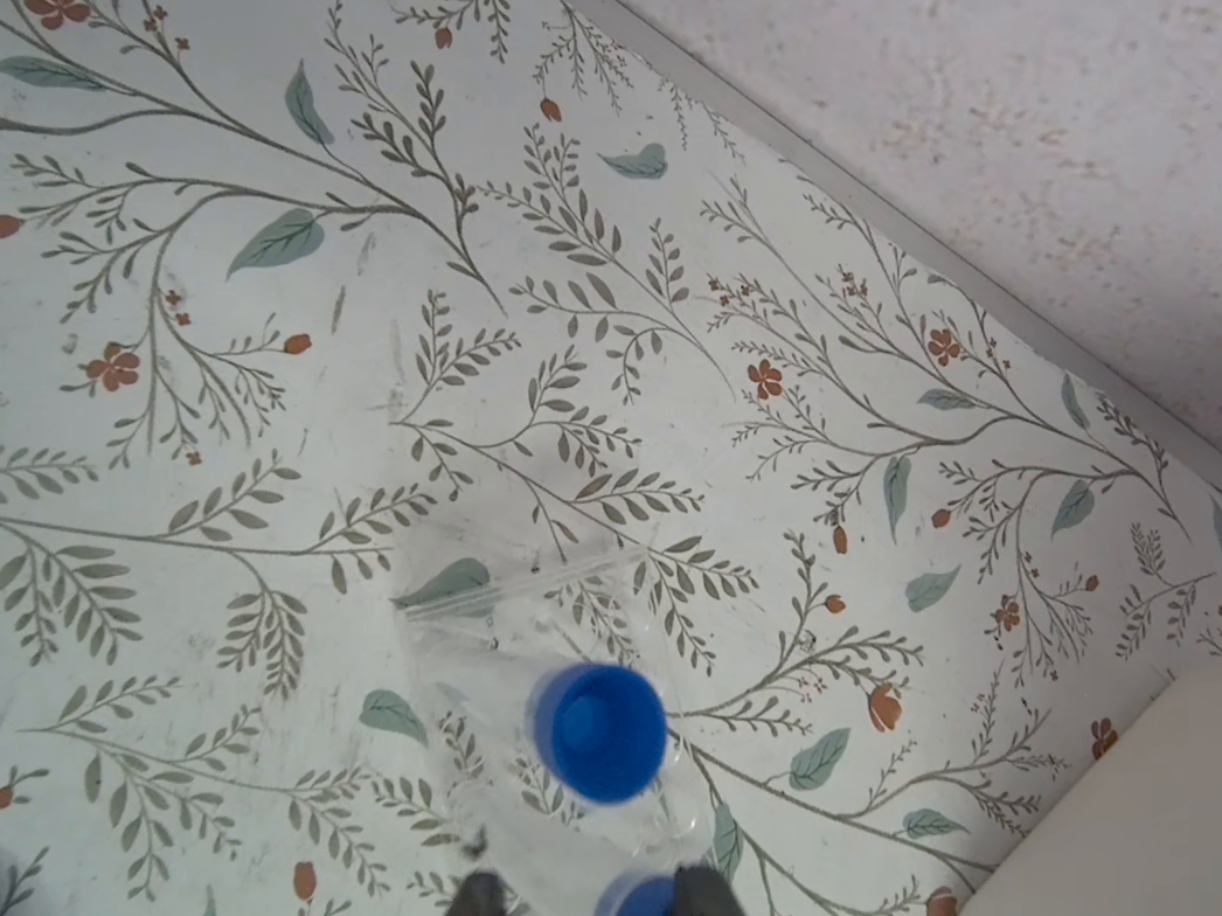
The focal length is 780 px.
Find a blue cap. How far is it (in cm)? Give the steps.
Position in the image: (599, 715)
Edge pixels: (552, 679), (653, 780)
Size in pixels = sqrt((653 - 552)^2 + (780 - 679)^2) = 143 px
Actual size: about 1.7 cm
Depth = focal length * actual size / size in pixels = 780 * 1.7 / 143 = 9.3 cm
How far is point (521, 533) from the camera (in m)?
0.27
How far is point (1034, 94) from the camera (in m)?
0.30
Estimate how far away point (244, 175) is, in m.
0.25
